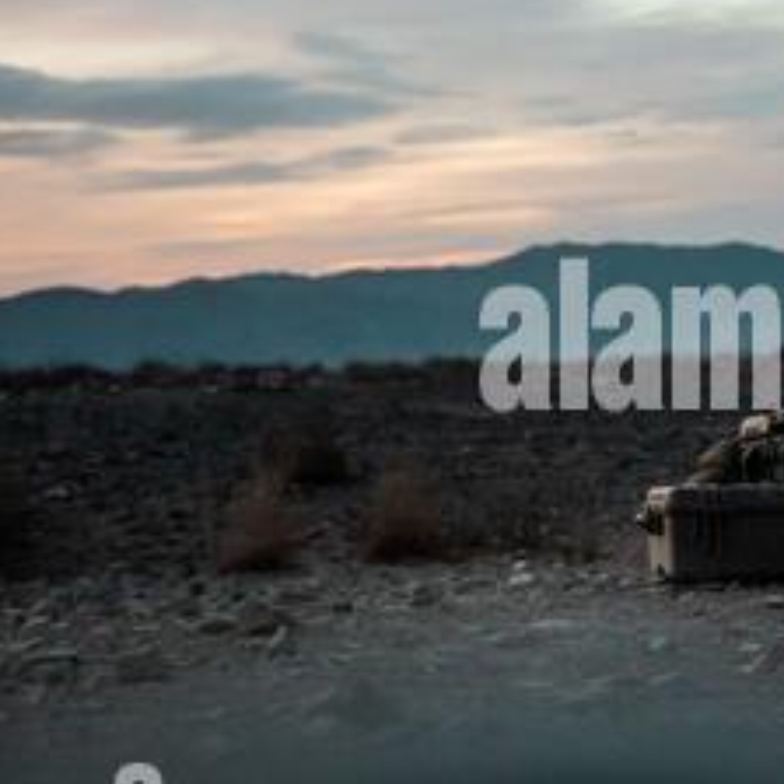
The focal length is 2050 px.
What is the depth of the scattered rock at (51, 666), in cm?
764.3
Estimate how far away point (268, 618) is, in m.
8.535
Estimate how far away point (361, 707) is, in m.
6.227
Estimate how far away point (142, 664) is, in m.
7.465
